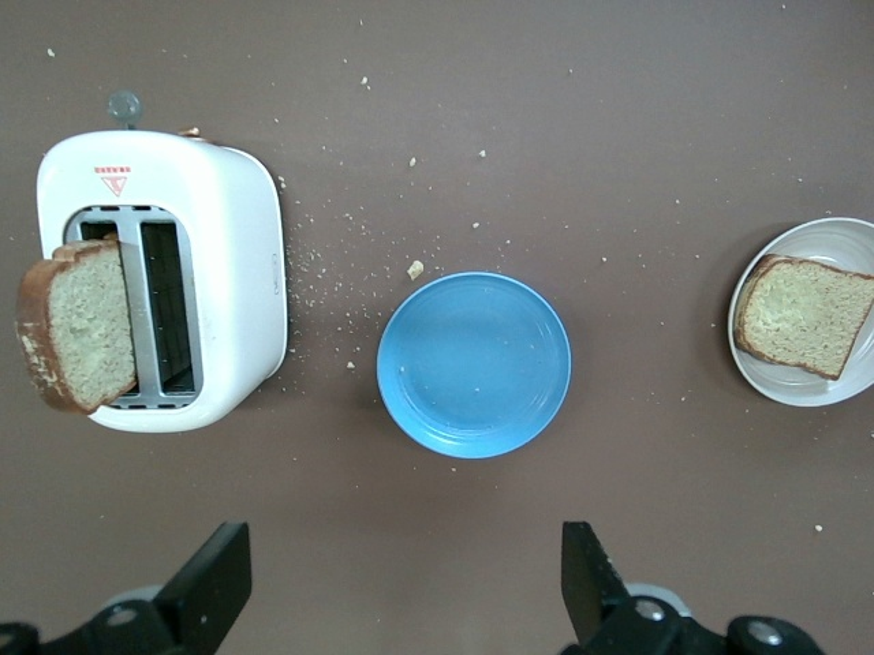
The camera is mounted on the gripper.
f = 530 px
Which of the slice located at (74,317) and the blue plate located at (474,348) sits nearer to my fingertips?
the slice

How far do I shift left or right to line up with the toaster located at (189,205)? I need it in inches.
left by 6.5 inches

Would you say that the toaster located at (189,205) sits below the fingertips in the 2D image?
no

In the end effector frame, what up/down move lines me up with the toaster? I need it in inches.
up by 5.2 inches

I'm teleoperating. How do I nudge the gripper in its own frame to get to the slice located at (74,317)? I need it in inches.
left by 8.6 inches, up by 2.3 inches, forward by 6.6 inches

